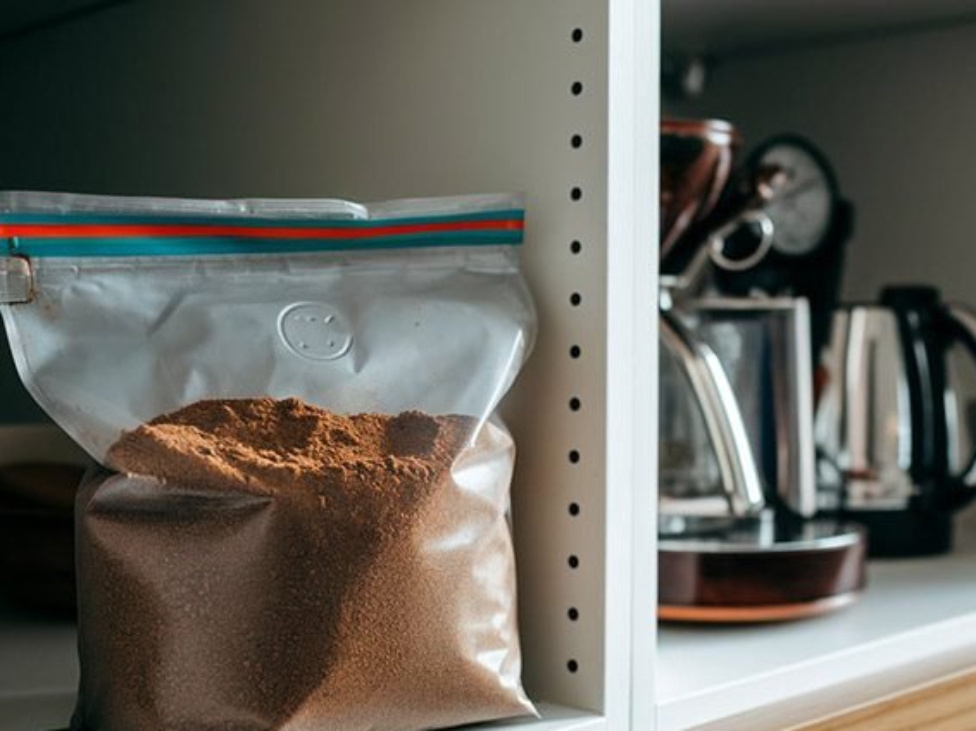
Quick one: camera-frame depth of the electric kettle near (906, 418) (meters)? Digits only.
1.50
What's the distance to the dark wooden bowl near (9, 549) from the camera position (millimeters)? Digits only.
1099
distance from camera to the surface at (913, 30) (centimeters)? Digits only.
165
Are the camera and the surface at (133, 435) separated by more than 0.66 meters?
Yes.
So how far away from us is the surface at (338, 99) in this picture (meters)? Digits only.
1.10
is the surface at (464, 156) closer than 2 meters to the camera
Yes.
